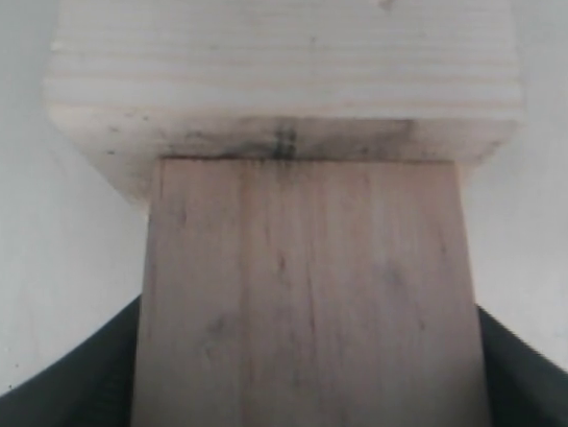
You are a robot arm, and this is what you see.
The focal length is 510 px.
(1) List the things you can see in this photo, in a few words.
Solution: two wooden blocks, dark gripper fingers, pale grey surface
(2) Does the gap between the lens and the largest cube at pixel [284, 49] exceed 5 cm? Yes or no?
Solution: Yes.
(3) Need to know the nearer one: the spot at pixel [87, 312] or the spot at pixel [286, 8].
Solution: spot at pixel [286, 8]
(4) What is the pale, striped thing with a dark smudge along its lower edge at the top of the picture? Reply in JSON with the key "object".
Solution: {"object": "wooden block"}
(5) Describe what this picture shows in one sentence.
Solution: A wooden block sits between two dark gripper fingers, right up against a wider wooden block, over a pale grey surface.
